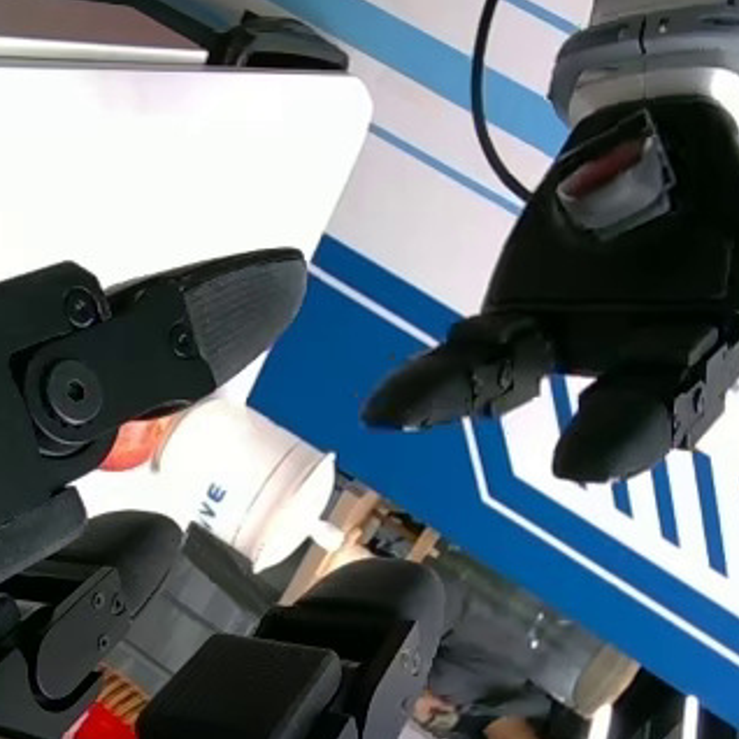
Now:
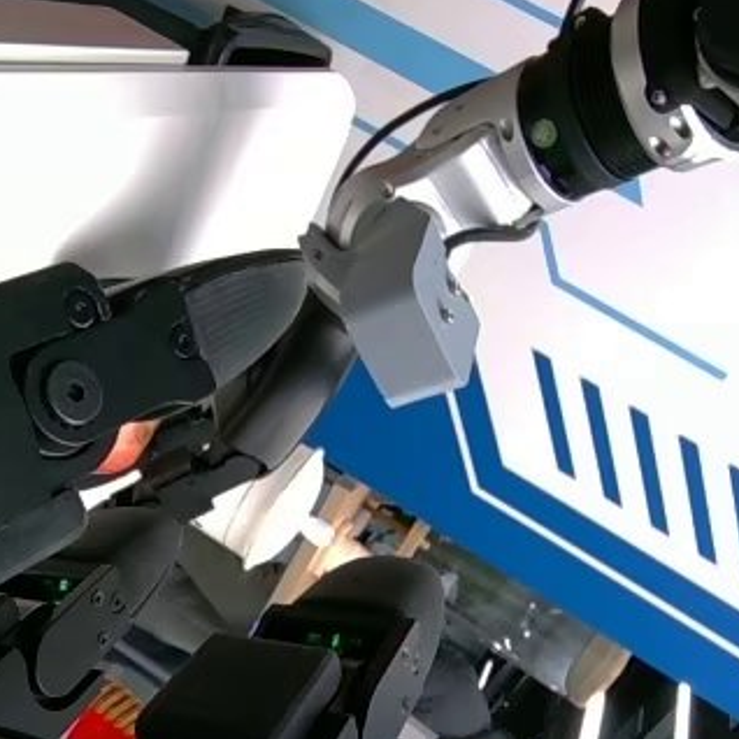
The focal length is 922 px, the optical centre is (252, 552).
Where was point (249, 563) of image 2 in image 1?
[259, 566]
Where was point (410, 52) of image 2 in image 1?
[426, 58]
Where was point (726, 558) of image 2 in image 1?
[737, 571]
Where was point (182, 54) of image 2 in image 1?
[201, 54]
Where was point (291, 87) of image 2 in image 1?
[308, 89]
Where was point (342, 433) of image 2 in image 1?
[350, 437]
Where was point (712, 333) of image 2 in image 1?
hidden
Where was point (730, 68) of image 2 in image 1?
moved
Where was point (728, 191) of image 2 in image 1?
out of view
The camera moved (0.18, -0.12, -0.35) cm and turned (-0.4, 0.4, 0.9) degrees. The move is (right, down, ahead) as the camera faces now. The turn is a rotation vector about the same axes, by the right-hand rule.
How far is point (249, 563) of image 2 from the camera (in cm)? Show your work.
In image 1: (259, 566)
Lens distortion: small
With the camera's turn undone = (259, 566) rotated by (0.4, -0.4, -0.9) degrees = (253, 560)
Parallax in x = 253 − 249 = 4 px, too small to triangulate
Estimated depth ≈ 59.8 cm
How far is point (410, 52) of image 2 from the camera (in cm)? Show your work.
In image 1: (426, 58)
Lens distortion: small
With the camera's turn undone = (426, 58) rotated by (0.4, -0.4, -0.9) degrees = (412, 48)
Parallax in y = 48 − 52 = -4 px, too small to triangulate
Estimated depth ≈ 96.6 cm
